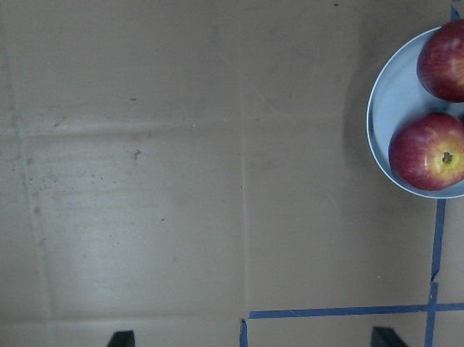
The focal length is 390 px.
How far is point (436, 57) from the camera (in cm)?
36.2
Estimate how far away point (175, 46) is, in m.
0.414
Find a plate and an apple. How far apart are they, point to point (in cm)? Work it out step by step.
Plate: at (400, 99), depth ≈ 42.0 cm
Apple: at (433, 149), depth ≈ 36.9 cm
Difference in the image plane ≈ 6.3 cm
Depth difference = 42.0 - 36.9 = 5.1 cm
Distance = √(difference in the image plane² + depth difference²) = √(6.3² + 5.1²) = 8.1 cm
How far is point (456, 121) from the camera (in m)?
0.378
